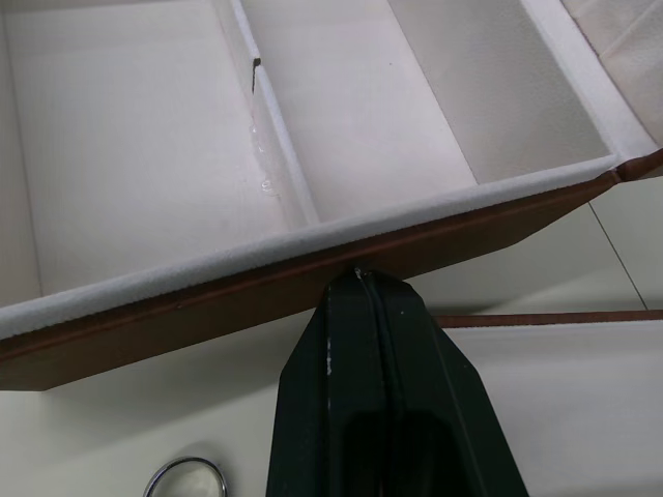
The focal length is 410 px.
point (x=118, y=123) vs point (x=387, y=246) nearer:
Point (x=387, y=246)
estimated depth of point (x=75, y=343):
7.5cm
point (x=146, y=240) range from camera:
14.3cm
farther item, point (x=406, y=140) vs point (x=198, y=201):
Point (x=406, y=140)
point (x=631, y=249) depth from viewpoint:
18.0cm
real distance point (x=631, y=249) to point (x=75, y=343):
21.2cm
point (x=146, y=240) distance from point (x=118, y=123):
5.1cm
